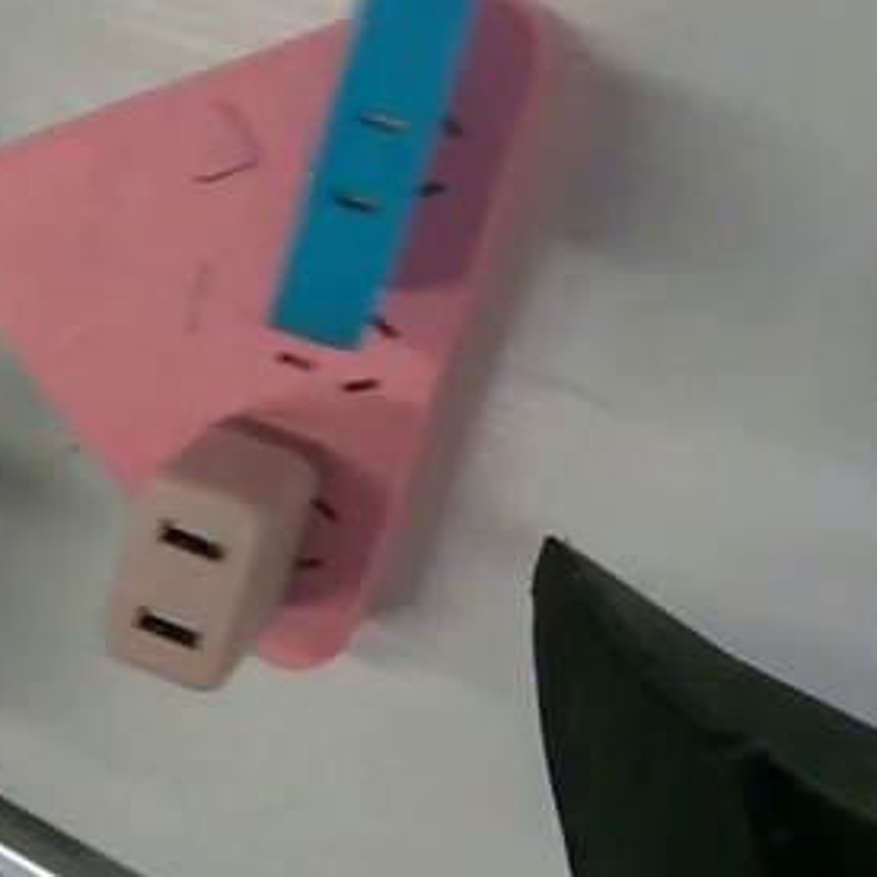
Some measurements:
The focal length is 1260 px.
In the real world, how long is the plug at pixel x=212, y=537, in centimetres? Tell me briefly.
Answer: At full length, the plug at pixel x=212, y=537 measures close to 5.4 centimetres.
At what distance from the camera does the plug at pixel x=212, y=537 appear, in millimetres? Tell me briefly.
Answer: The estimated depth of the plug at pixel x=212, y=537 from the camera is 226 millimetres.
